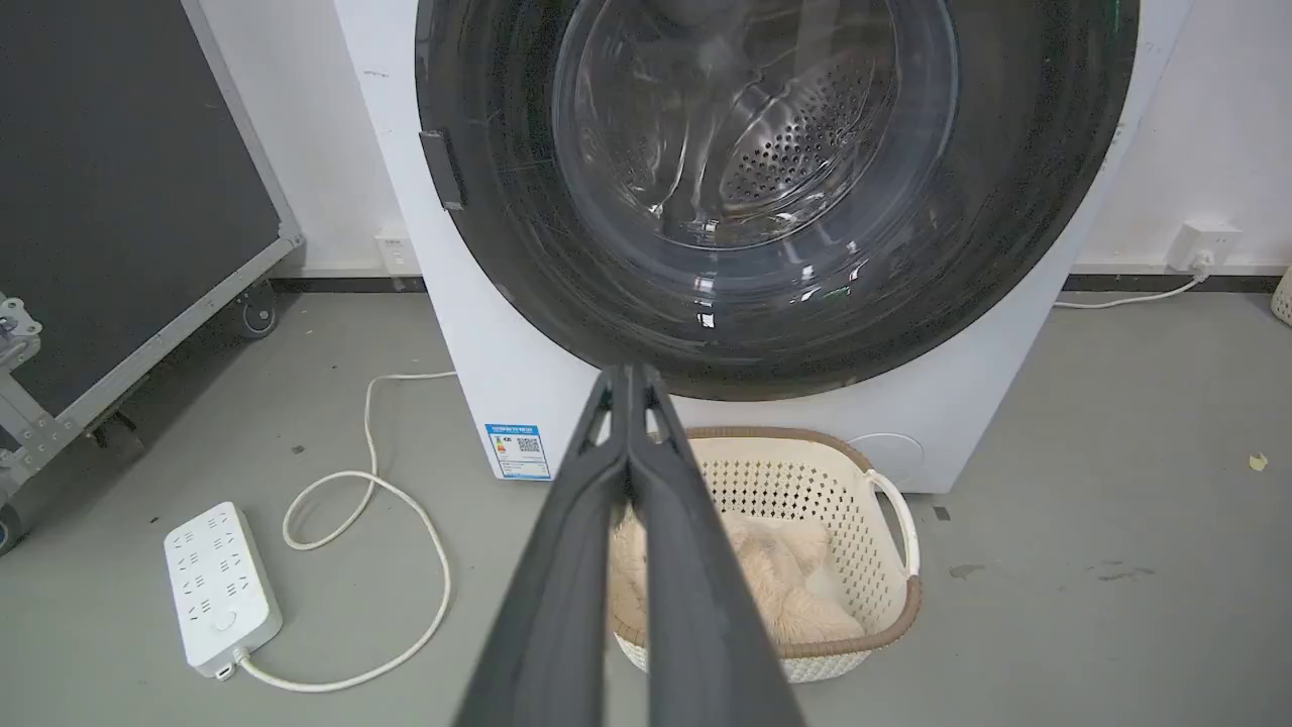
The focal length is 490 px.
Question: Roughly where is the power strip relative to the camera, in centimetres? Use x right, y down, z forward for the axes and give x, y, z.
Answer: (-49.9, 30.8, 56.7)

